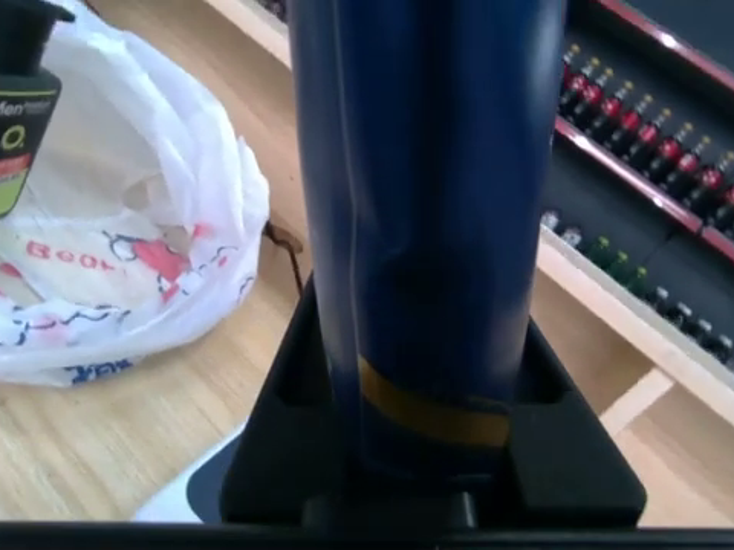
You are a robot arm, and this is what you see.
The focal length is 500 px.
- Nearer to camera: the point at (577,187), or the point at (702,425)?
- the point at (702,425)
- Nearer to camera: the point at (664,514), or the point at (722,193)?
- the point at (664,514)
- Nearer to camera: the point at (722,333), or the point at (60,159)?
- the point at (60,159)
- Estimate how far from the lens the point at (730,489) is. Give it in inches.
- 16.7 inches
